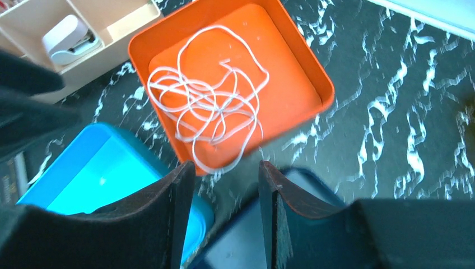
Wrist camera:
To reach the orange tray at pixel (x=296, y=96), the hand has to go right.
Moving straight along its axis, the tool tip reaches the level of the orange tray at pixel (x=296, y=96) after 158 mm.
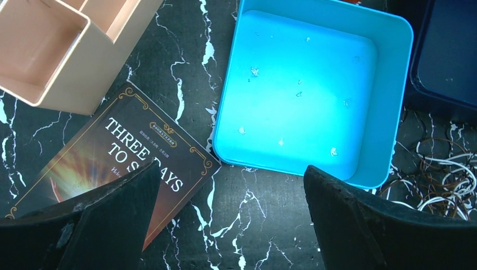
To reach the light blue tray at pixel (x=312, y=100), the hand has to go right.
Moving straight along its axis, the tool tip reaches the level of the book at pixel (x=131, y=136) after 93 mm.
